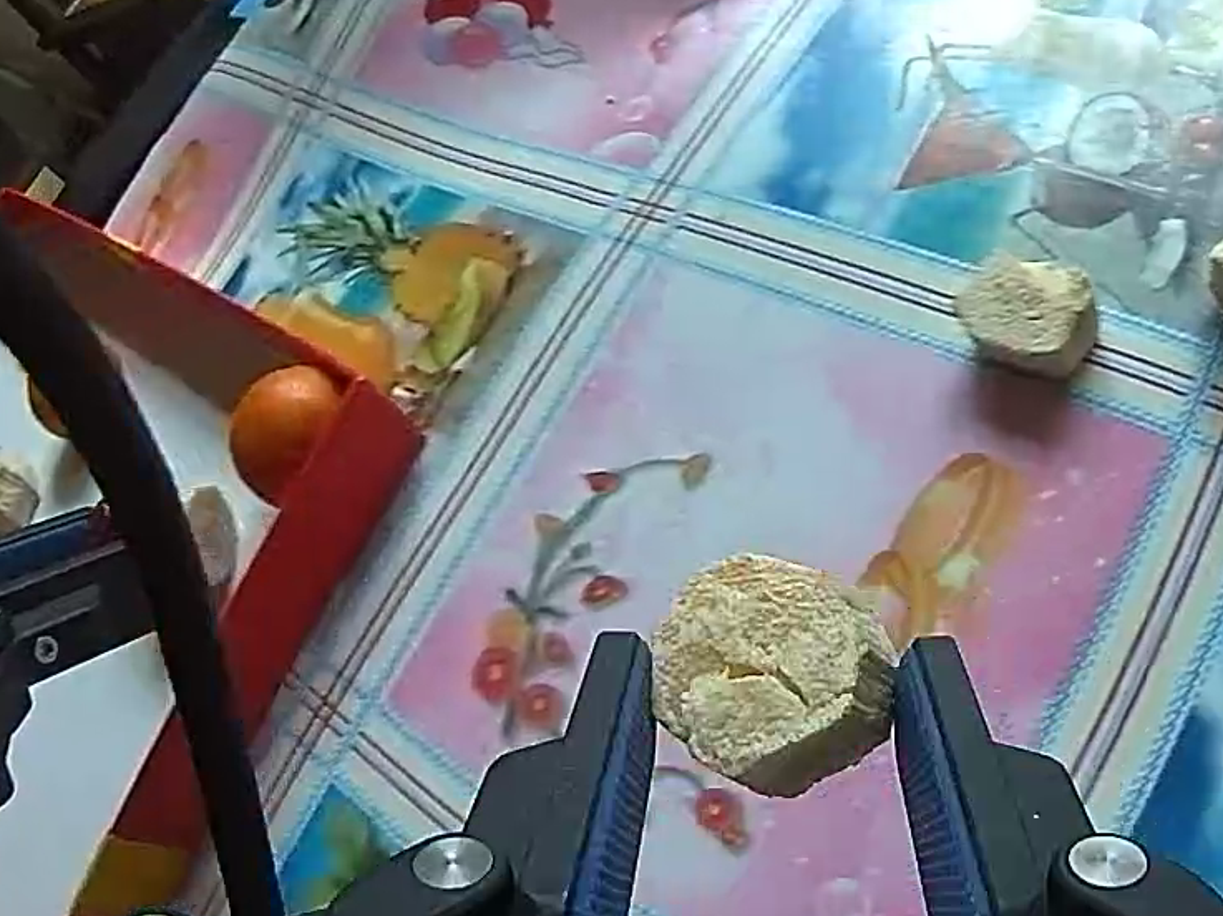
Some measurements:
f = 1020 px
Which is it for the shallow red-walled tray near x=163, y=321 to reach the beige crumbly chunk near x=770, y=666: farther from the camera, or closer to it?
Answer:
closer
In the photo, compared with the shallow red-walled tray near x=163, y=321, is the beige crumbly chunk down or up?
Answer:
down
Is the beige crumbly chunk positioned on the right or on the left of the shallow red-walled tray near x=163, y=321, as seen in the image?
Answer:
right
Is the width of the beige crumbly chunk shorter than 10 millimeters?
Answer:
no
